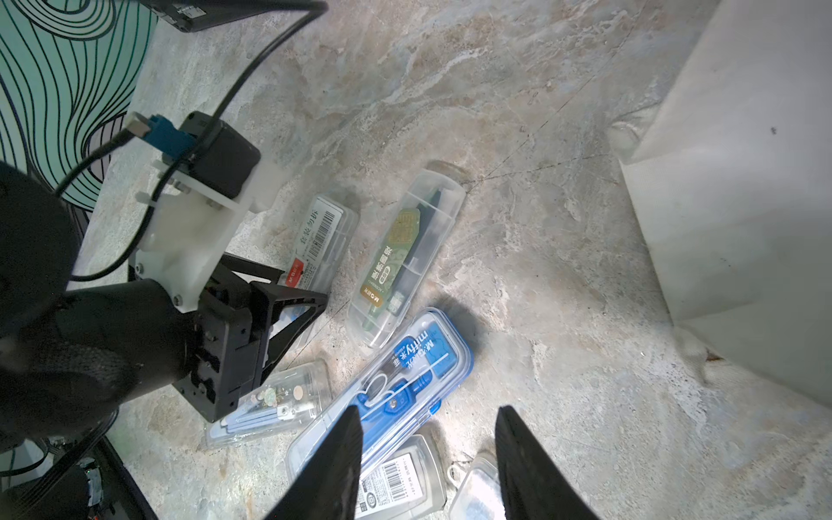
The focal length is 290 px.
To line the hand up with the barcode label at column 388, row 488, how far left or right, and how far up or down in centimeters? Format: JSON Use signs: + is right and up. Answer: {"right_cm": -2.3, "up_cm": -12.6}
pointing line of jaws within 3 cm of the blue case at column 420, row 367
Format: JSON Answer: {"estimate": false}
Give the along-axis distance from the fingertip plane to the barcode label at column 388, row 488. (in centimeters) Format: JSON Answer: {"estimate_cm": 4.6}
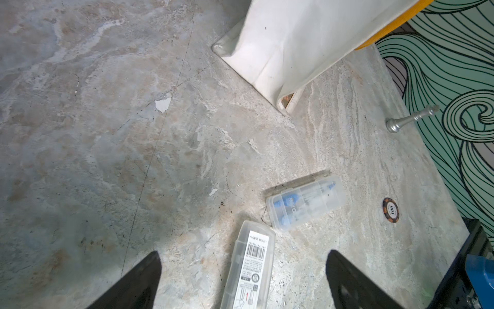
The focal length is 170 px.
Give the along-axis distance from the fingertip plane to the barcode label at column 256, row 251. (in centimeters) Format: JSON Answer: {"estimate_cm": 5.9}
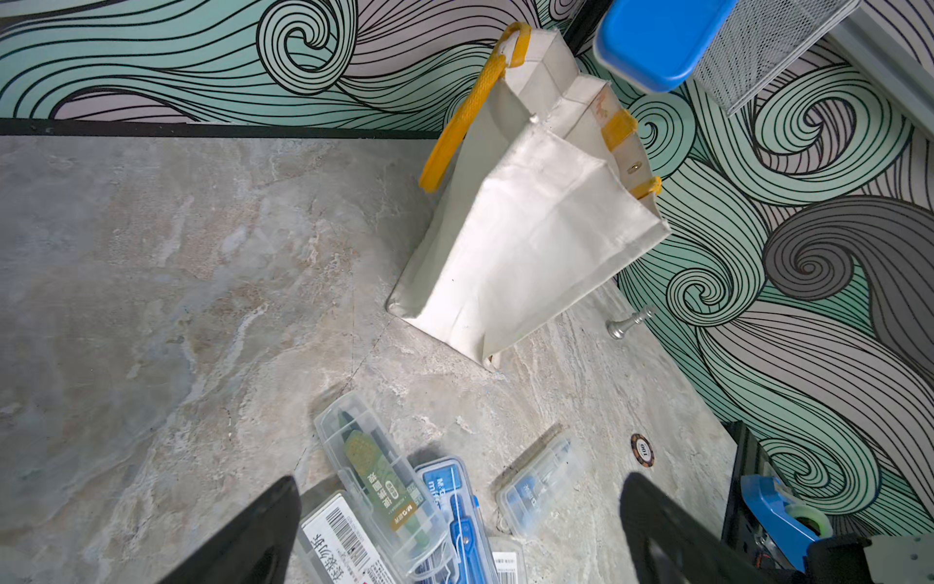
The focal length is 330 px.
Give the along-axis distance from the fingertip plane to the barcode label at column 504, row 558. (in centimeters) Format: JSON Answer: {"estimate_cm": 9.1}
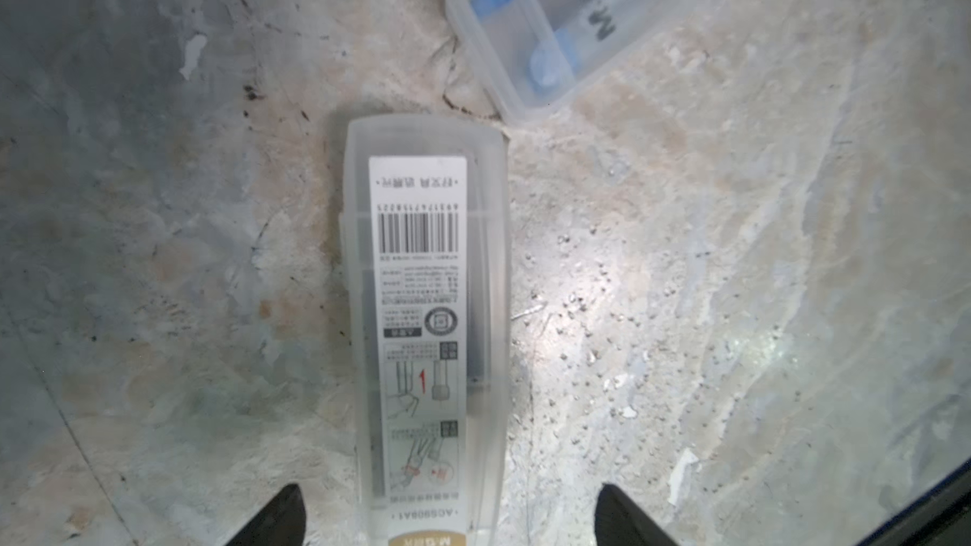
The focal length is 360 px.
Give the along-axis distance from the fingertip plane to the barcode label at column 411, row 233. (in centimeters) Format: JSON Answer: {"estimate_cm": 2.5}
